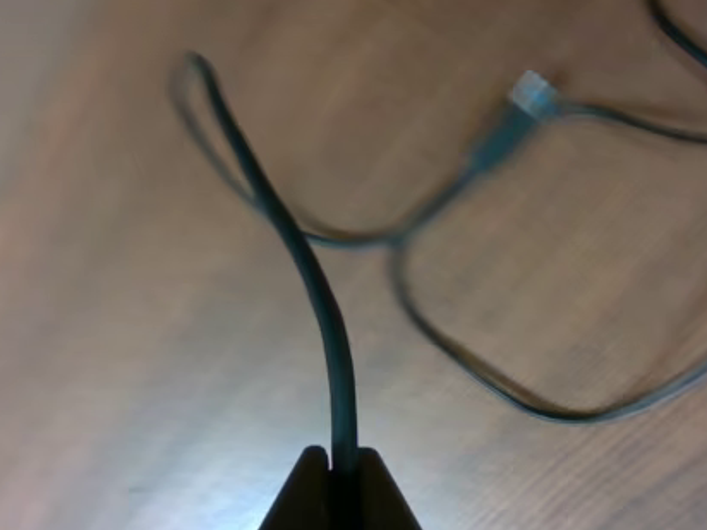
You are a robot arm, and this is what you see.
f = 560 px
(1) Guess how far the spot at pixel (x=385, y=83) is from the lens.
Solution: 251 millimeters
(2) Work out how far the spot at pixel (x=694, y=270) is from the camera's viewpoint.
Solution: 195 millimeters
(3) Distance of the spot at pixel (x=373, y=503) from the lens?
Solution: 71 millimeters
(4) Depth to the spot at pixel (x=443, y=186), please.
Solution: 237 millimeters
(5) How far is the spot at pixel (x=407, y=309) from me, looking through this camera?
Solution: 242 millimeters
